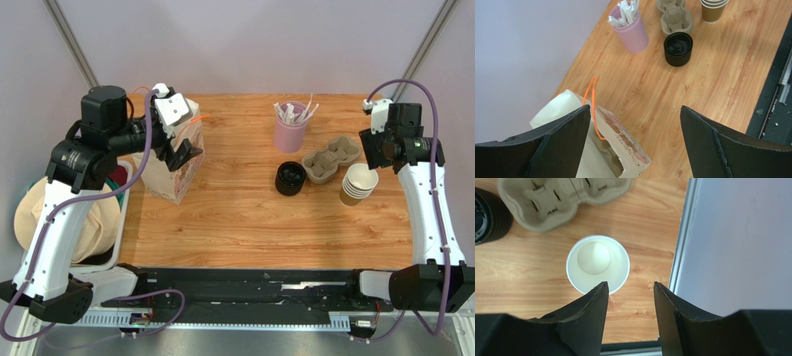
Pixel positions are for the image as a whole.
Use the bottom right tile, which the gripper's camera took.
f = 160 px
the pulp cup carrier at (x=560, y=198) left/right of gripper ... left
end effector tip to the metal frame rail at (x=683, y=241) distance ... 35.5 cm
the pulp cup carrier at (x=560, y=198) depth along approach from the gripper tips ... 20.5 cm
